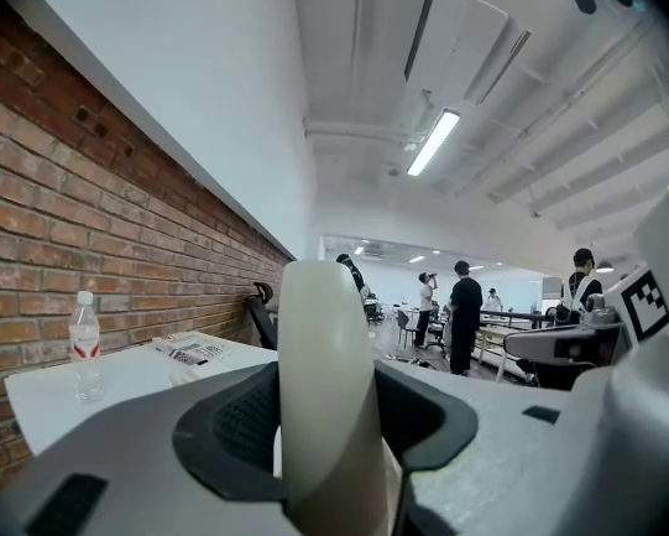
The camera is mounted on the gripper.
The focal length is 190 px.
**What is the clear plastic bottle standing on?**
The white table.

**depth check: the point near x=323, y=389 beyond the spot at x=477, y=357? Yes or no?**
No.

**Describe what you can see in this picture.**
My gripper's dark fingers are around a smooth, off-white rounded object in a white-ceilinged room, with a brick wall and a white table on the left and several people in the background.

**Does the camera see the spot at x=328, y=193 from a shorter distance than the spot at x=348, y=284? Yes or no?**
No.

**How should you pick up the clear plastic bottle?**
Grip it gently around the sides and keep it upright so that it doesn't get crushed or tip over.

